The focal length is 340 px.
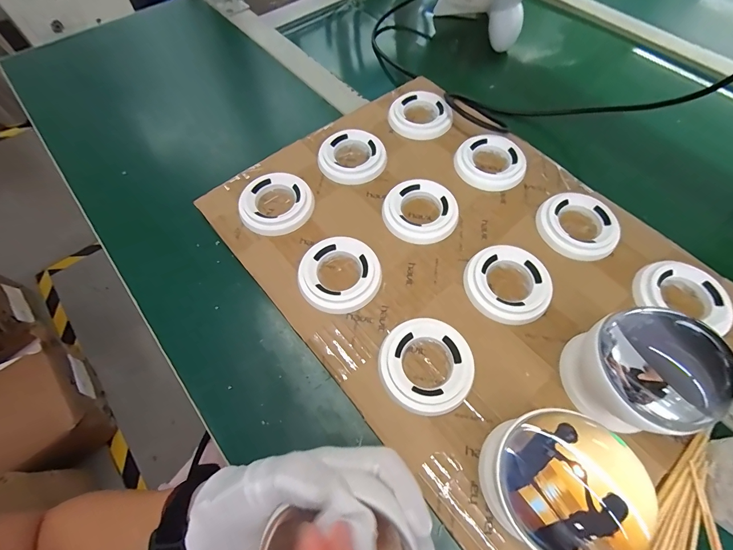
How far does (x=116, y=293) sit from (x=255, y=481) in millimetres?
1236

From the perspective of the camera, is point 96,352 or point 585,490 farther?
point 96,352

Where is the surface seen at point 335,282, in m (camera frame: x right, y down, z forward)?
(-0.028, 0.006, 0.307)

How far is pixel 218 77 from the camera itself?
0.721 meters

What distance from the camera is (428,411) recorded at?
0.799 ft

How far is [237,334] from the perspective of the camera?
0.291 m

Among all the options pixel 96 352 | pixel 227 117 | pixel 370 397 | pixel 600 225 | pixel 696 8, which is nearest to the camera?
pixel 370 397

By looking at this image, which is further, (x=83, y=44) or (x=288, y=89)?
(x=288, y=89)

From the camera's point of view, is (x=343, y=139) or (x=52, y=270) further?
(x=52, y=270)

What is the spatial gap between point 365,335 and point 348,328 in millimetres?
15

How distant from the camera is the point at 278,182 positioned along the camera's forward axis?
338 millimetres

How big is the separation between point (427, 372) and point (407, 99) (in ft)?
1.018

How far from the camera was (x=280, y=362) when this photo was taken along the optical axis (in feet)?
0.918

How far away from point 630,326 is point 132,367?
120.9 centimetres

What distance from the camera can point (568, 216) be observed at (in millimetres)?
326

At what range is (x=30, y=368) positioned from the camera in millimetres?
846

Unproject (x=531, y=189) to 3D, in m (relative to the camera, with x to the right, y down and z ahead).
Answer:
(0.169, -0.088, 0.345)

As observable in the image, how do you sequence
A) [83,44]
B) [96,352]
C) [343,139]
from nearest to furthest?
[343,139] → [83,44] → [96,352]

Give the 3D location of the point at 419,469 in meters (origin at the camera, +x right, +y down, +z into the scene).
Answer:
(0.036, 0.133, 0.232)

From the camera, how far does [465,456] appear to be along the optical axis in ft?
0.774

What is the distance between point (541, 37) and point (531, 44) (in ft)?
0.067

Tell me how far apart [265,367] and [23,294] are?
49.21 inches

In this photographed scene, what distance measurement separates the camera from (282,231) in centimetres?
31.8
